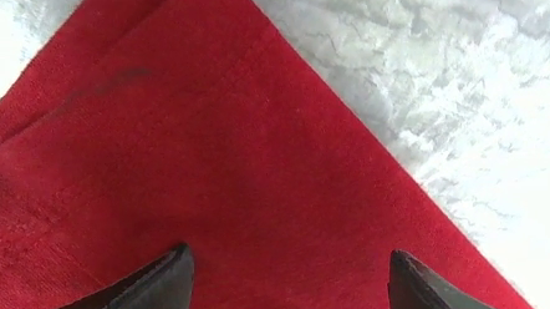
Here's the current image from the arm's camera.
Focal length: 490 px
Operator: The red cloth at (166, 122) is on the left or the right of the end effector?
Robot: left
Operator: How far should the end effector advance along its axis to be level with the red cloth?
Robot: 0.7 inches
